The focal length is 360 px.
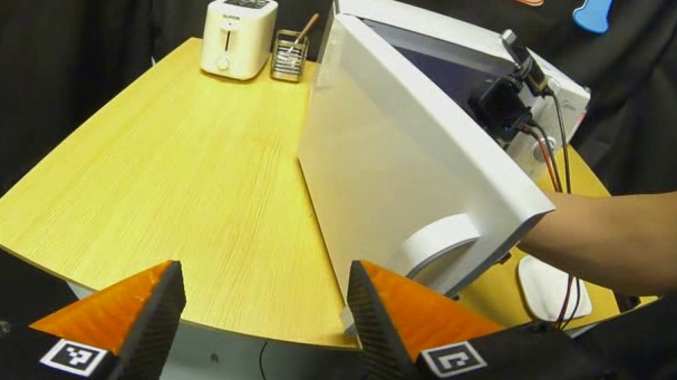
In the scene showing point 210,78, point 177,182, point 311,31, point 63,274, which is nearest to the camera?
point 63,274

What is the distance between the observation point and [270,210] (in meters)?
0.429

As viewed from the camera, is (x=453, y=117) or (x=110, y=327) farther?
(x=453, y=117)

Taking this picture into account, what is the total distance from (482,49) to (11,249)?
625 mm

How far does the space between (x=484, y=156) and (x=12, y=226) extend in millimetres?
433

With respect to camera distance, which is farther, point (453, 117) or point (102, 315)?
point (453, 117)

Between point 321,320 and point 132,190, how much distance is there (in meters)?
0.273

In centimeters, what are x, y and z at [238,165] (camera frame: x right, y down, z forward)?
(-13.7, -3.6, 47.4)

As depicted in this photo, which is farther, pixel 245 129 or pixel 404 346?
pixel 245 129

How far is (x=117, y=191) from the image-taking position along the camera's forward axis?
36.6 centimetres

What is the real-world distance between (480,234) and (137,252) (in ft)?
1.013

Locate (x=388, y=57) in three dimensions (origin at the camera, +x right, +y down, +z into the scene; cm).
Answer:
(4.6, -12.5, 28.3)

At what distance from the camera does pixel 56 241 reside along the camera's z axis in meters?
0.281

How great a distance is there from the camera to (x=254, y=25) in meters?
0.595

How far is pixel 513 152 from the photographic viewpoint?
1.645 ft

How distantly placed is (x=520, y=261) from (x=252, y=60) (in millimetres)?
637

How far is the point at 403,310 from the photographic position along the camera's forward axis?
120 millimetres

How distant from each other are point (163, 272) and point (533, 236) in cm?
28.9

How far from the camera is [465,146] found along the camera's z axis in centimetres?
19.5

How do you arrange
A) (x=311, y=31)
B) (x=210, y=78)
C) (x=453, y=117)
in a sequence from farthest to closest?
(x=311, y=31) > (x=210, y=78) > (x=453, y=117)

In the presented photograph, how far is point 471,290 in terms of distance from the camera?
1.367 feet

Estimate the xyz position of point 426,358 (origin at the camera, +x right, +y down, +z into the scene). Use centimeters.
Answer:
(2.5, 5.2, 8.4)

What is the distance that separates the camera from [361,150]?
0.314 m
